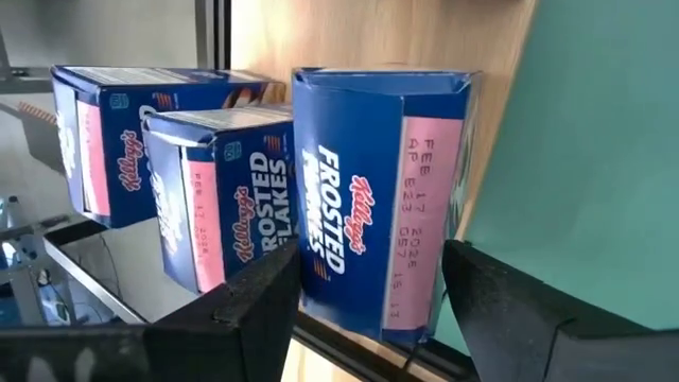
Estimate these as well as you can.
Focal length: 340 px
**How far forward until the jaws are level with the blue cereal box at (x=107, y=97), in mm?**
Counting only the direction the gripper points, the blue cereal box at (x=107, y=97) is ahead of the jaw tips by 54 mm.

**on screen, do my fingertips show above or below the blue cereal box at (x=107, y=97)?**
In the photo, the fingertips are below the blue cereal box at (x=107, y=97).

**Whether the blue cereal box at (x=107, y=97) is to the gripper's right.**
no

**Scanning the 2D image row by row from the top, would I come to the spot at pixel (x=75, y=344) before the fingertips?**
No.

